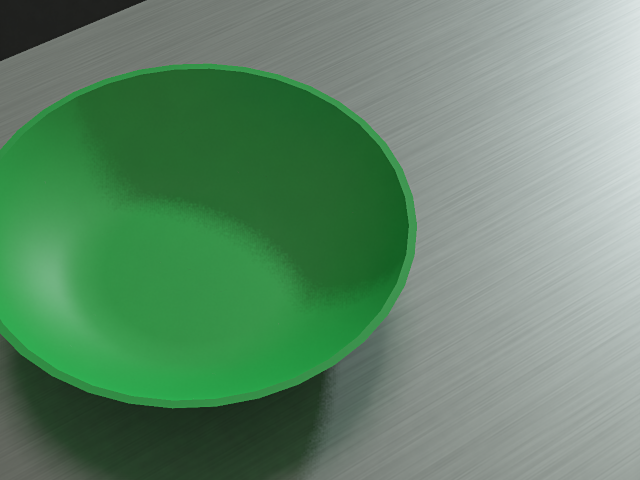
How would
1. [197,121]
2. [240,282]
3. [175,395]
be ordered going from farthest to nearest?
[197,121], [240,282], [175,395]

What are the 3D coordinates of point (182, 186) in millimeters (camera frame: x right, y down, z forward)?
(-55, -21, 544)

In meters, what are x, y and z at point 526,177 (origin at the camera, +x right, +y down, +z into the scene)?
(0.085, -0.026, 0.557)

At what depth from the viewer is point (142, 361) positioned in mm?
488

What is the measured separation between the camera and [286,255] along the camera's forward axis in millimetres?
522

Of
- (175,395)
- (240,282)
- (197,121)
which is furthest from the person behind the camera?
(197,121)

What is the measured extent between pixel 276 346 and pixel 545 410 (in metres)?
0.099

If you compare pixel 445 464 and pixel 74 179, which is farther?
pixel 74 179

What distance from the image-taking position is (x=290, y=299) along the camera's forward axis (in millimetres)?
509

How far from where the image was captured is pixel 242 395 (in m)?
0.447

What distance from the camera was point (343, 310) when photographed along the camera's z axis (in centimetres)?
49.4

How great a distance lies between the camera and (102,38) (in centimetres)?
60.4

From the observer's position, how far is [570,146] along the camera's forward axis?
1.867ft

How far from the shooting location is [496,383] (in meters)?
0.492

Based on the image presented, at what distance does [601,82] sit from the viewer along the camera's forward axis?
0.594 m

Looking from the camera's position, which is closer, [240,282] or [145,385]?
[145,385]

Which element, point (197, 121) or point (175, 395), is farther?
point (197, 121)

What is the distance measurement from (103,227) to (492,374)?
0.160 metres

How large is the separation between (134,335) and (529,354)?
14.5cm

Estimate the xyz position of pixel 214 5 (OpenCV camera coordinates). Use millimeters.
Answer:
(-48, -107, 620)

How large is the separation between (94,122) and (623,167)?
217 mm

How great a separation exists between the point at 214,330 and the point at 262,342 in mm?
18

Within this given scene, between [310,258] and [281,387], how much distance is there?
3.31 inches
